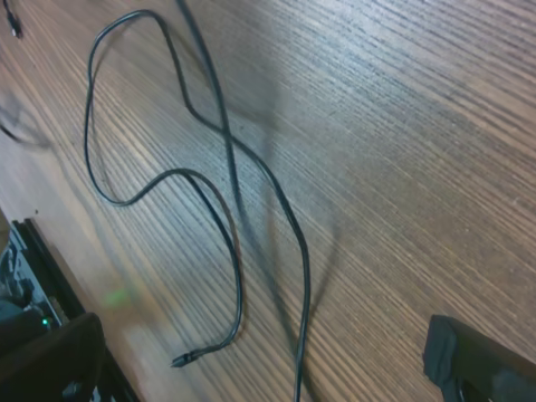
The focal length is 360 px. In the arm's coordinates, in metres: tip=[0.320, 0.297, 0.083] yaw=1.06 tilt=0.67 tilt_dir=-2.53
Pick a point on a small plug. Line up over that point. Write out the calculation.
Small plug: at (188, 357)
Going straight down, the gripper lands at: (386, 249)
Error right in the picture ≈ -0.145 m
Error up in the picture ≈ -0.112 m
Picture right, in the arm's axes = (cos(yaw), sin(yaw)) = (cos(1.06), sin(1.06)) = (0.489, 0.872)
Picture up, in the arm's axes = (-sin(yaw), cos(yaw)) = (-0.872, 0.489)
Move = error right × picture right + error up × picture up = -0.145 × (0.489, 0.872) + (-0.112) × (-0.872, 0.489) = (0.027, -0.181) m
Target = tip + move = (0.320, 0.297) + (0.027, -0.181) = (0.347, 0.116) m
Length of the move = √(0.027² + (-0.181)²) = 0.183 m
Lined up before moving (within 0.02 m)? 0.183 ≥ 0.02, so no
